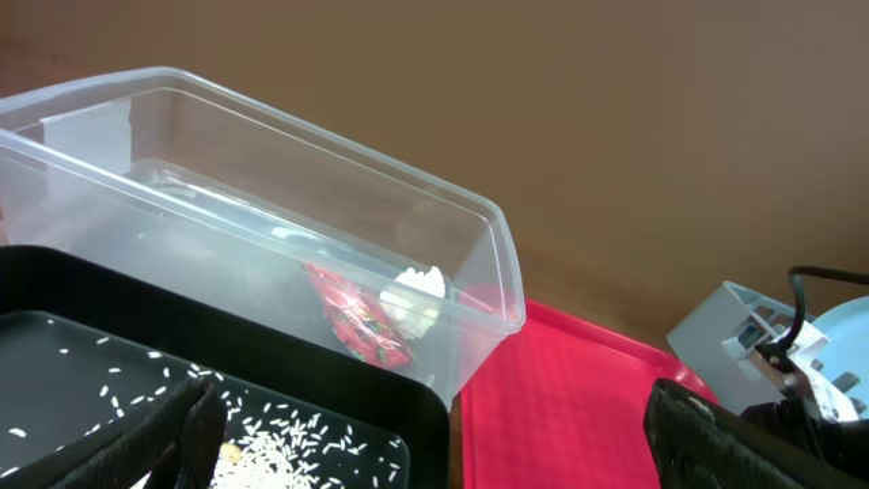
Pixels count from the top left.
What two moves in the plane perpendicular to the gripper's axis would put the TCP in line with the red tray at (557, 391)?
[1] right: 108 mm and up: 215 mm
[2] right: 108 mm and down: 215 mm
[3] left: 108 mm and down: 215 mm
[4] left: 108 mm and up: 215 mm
2
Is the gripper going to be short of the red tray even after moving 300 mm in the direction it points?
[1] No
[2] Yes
1
